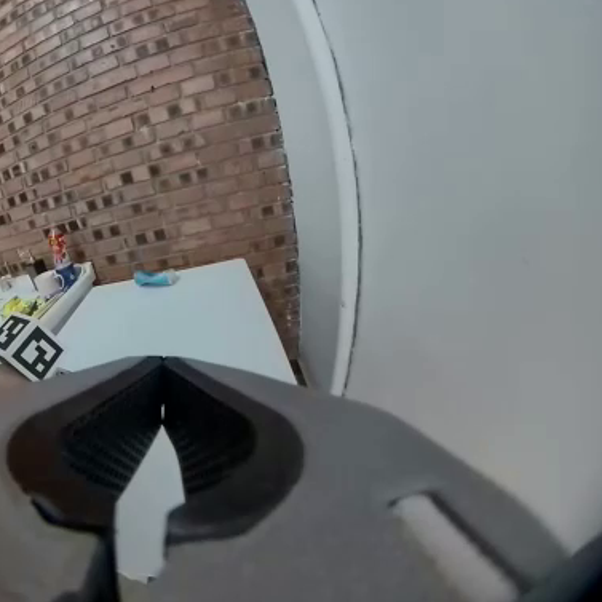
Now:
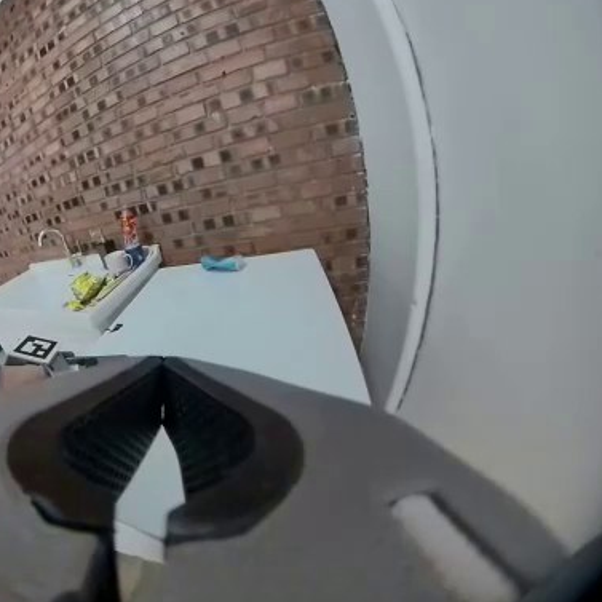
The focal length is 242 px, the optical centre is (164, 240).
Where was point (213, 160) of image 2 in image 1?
[142, 175]
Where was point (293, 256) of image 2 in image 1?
[225, 266]
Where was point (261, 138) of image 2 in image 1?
[188, 152]
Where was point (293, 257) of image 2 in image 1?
[225, 267]
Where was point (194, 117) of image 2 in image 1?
[122, 131]
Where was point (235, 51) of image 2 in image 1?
[164, 66]
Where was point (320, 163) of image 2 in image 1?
[246, 176]
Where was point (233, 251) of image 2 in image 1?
[167, 265]
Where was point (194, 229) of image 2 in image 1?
[126, 244]
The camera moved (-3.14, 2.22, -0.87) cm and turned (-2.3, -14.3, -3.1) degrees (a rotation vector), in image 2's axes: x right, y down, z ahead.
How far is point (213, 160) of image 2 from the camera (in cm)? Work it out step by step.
Same point in image 1: (142, 175)
Lens distortion: small
Without the rotation = (142, 175) rotated by (2.3, 14.3, 3.1) degrees = (207, 164)
Disparity in x = 207 - 213 = -6 px, too small to triangulate
Depth ~ 86.4 cm
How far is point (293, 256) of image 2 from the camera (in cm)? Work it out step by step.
Same point in image 1: (225, 266)
Lens distortion: too large to triangulate
Depth ~ 75.8 cm
